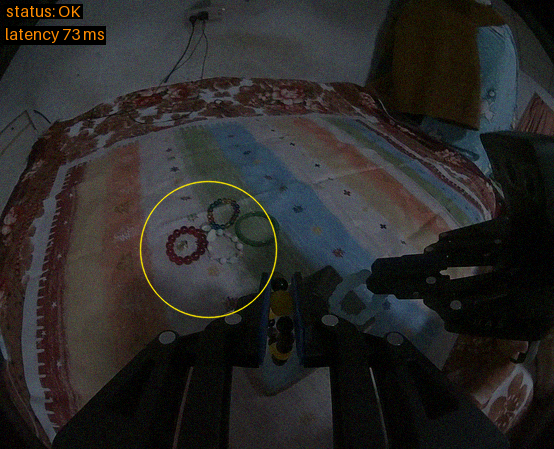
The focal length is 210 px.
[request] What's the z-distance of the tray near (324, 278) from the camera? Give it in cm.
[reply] 24.4
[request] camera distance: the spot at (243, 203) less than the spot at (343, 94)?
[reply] Yes
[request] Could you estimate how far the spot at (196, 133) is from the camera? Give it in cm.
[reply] 56.7
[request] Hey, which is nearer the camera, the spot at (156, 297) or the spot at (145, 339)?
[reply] spot at (145, 339)
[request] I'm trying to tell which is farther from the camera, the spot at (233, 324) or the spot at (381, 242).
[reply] spot at (381, 242)
